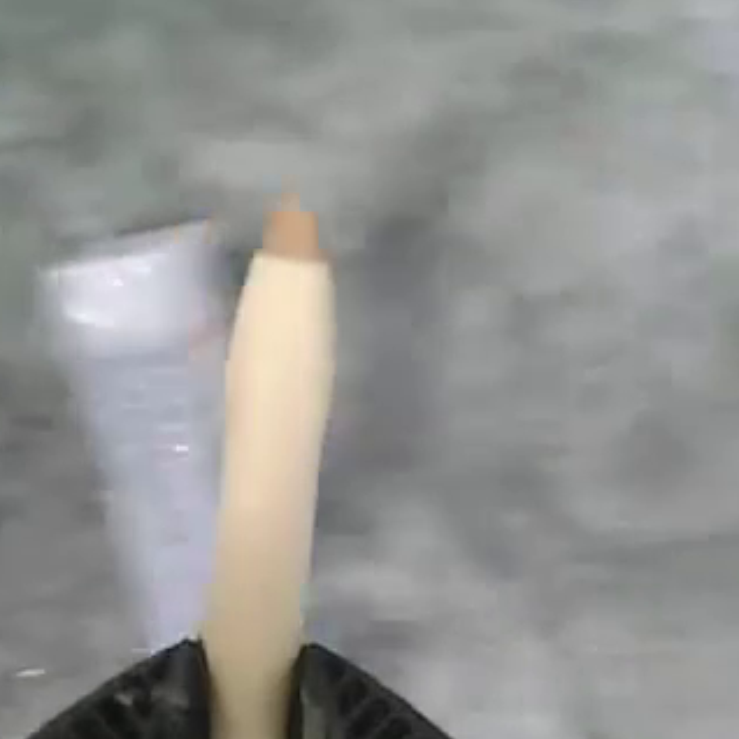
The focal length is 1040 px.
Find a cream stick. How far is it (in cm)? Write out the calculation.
Pixel: (282, 356)
Edges: (202, 631), (301, 643)
Span in pixels = √((301 - 202)² + (643 - 631)²) = 100 px
True span ≈ 1.2 cm
Depth = focal length × true span / span in pixels = 1040 × 1.2 / 100 = 12.5 cm
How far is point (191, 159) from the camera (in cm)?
13.2
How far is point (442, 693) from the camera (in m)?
0.167
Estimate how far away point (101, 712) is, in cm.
11.3
